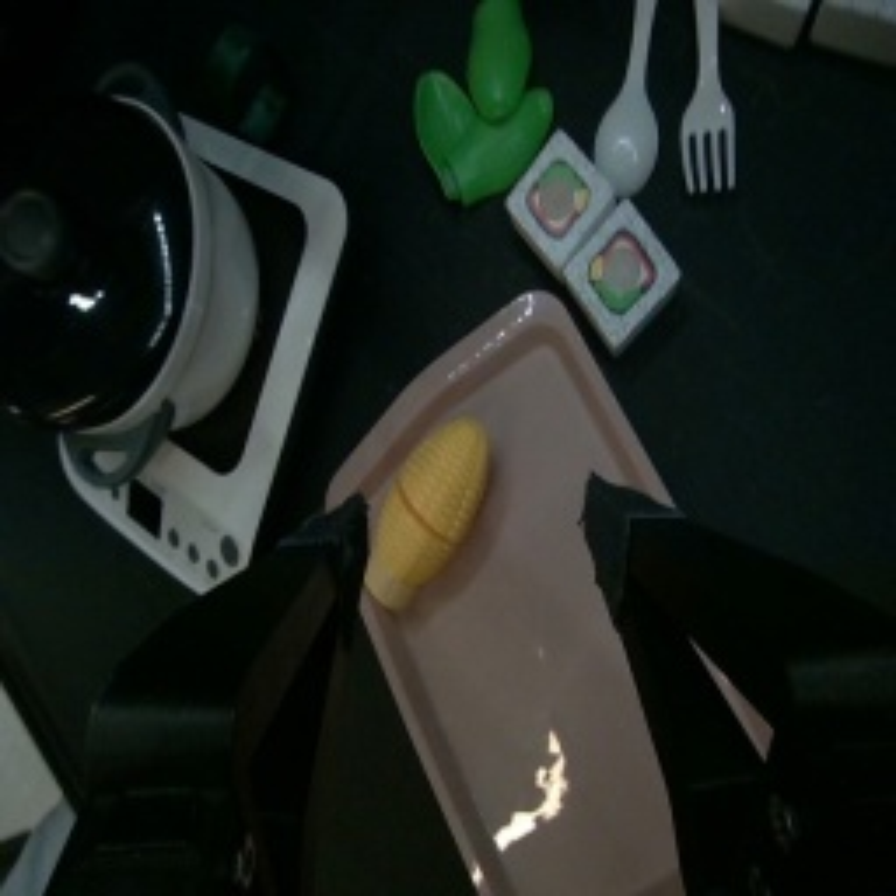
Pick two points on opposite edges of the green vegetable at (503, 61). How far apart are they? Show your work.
Physical size ≈ 3.0 cm
Edges: (470, 61), (530, 61)
Size in the image = 530 − 470 = 60 px
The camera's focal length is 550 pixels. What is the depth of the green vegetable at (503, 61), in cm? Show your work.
Depth = focal length × physical size ÷ size in the image = 550 × 3.0 ÷ 60 = 27.5 cm
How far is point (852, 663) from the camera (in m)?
0.072
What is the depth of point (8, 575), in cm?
37.1
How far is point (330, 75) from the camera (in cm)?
31.9
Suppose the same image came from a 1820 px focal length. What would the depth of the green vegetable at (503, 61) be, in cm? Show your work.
Depth = focal length × physical size ÷ size in the image = 1820 × 3.0 ÷ 60 = 91.0 cm
